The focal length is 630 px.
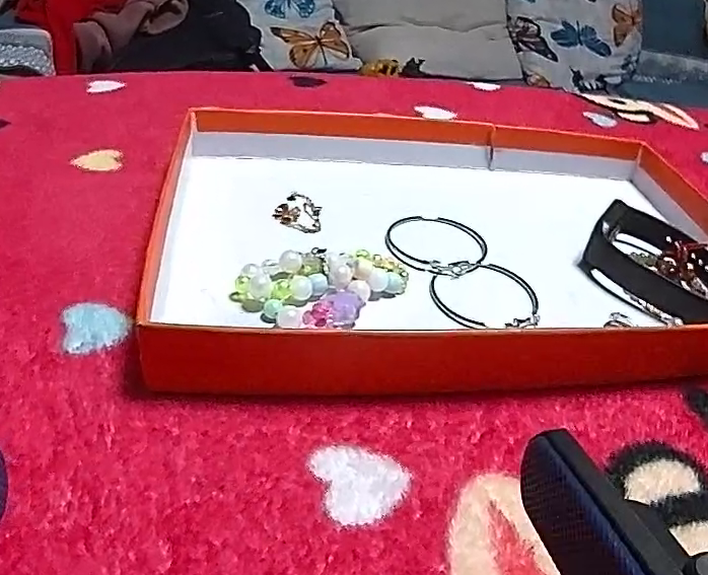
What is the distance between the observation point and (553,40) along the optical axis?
6.009 ft

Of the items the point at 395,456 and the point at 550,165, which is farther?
the point at 550,165

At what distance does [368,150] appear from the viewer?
365 mm

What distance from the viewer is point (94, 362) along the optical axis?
216 mm

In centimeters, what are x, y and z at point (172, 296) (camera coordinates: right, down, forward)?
(-7.4, 0.4, 24.9)

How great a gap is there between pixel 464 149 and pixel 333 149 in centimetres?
8.1

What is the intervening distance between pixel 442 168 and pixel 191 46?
1196 mm

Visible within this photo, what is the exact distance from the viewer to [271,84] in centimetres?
49.3

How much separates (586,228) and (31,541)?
31.0 cm

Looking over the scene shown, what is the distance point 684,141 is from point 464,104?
0.214 m

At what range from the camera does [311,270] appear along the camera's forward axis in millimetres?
262

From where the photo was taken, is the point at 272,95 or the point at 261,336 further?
the point at 272,95

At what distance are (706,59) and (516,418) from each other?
253.0 cm

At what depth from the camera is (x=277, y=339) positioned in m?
0.197

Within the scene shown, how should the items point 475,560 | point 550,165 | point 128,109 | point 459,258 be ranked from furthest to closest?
point 128,109 > point 550,165 > point 459,258 > point 475,560

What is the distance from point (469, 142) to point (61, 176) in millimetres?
246

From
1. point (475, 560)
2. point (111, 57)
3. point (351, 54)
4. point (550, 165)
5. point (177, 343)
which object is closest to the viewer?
point (475, 560)

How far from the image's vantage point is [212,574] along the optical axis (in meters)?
0.156

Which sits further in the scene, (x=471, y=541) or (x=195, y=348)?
(x=195, y=348)

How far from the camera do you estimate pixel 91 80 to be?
0.478 m

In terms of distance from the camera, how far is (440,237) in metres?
0.311

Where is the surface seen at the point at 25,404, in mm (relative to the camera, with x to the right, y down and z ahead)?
(-113, 42, 194)

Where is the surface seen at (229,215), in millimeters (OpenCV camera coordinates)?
(-62, -36, 305)
